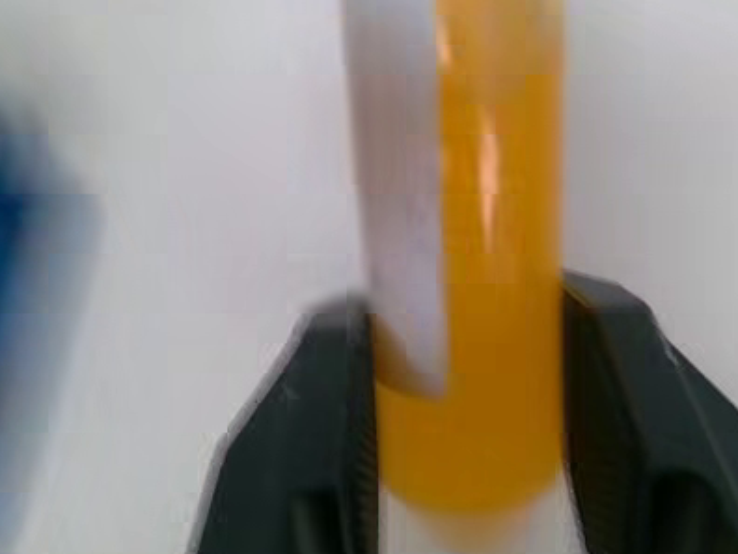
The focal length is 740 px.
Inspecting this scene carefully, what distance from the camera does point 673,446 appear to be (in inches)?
2.53

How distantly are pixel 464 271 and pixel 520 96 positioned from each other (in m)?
0.020

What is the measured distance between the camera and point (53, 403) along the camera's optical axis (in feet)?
0.627

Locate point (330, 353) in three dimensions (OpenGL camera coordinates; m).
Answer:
(-0.004, -0.008, -0.075)

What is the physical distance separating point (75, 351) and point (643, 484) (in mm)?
167

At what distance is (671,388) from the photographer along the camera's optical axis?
69mm

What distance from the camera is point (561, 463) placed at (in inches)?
3.66

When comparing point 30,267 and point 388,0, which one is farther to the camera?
point 30,267

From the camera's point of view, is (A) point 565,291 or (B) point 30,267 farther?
(B) point 30,267

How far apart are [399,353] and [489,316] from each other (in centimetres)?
1.1

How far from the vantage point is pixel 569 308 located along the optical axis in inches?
3.36

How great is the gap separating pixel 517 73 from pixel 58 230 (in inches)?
6.64

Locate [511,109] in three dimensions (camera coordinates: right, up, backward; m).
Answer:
(0.015, 0.018, -0.078)

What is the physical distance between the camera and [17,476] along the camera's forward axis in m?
0.184

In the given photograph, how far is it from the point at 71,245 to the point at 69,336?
1.07 inches

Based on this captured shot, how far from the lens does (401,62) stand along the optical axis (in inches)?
3.10

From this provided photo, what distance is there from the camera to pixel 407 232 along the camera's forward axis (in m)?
0.084

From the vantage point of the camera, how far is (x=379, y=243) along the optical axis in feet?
0.285

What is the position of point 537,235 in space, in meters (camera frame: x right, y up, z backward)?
(0.019, 0.005, -0.083)

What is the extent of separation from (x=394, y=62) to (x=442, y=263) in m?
0.022
